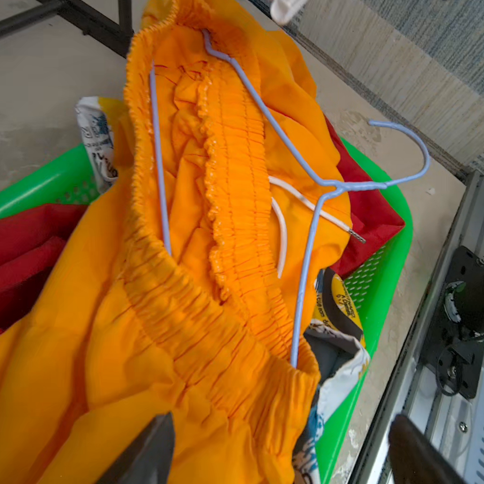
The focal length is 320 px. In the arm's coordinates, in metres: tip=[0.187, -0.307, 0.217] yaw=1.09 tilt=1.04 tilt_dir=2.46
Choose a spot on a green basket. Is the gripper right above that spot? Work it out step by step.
Green basket: at (62, 182)
Where the gripper would land: (234, 411)
Error right in the picture ≈ -0.129 m
Error up in the picture ≈ 0.140 m
Picture right, in the arm's axes = (cos(yaw), sin(yaw)) = (cos(1.09), sin(1.09)) = (0.462, 0.887)
Picture up, in the arm's axes = (-sin(yaw), cos(yaw)) = (-0.887, 0.462)
Move = error right × picture right + error up × picture up = -0.129 × (0.462, 0.887) + 0.140 × (-0.887, 0.462) = (-0.184, -0.050) m
Target = tip + move = (0.187, -0.307) + (-0.184, -0.050) = (0.003, -0.357) m
Length of the move = √((-0.184)² + (-0.050)²) = 0.191 m
Lined up (within 0.02 m)? 0.191 ≥ 0.02, so no
